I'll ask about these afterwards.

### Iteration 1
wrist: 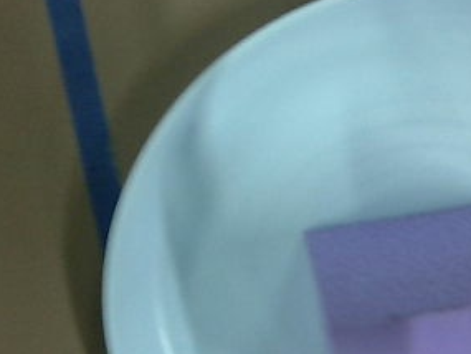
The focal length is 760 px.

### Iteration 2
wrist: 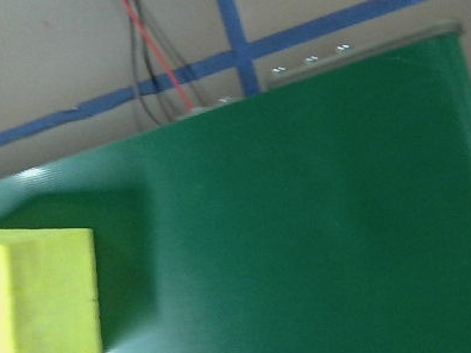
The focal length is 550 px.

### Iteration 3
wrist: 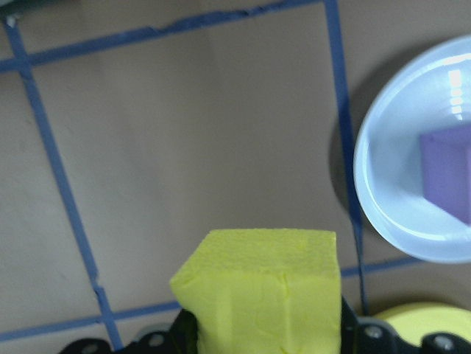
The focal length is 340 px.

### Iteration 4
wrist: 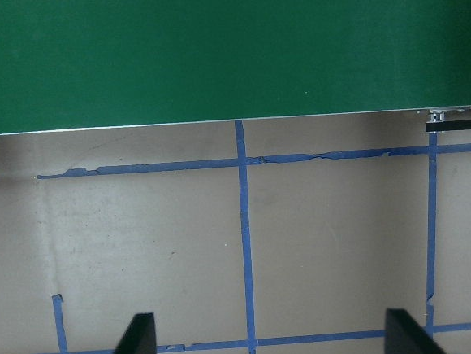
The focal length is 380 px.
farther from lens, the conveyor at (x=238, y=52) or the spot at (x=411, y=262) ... the spot at (x=411, y=262)
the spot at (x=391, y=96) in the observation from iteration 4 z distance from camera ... 38.8 centimeters
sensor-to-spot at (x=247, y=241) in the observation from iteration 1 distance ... 23.4 centimeters
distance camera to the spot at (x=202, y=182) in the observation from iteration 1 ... 22.7 centimeters
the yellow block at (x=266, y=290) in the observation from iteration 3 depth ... 11.8 centimeters
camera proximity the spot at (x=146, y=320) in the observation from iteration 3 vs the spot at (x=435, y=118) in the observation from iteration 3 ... the spot at (x=435, y=118) in the observation from iteration 3
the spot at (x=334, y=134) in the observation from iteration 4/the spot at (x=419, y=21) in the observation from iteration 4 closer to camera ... the spot at (x=419, y=21) in the observation from iteration 4
